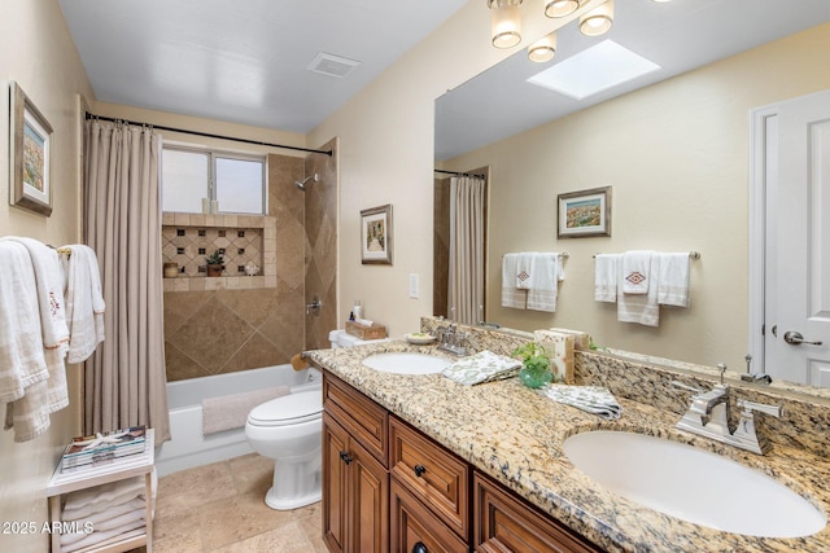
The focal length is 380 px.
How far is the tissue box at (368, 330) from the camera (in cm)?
233.6
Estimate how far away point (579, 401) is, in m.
1.067
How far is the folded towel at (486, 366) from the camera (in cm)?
135.4
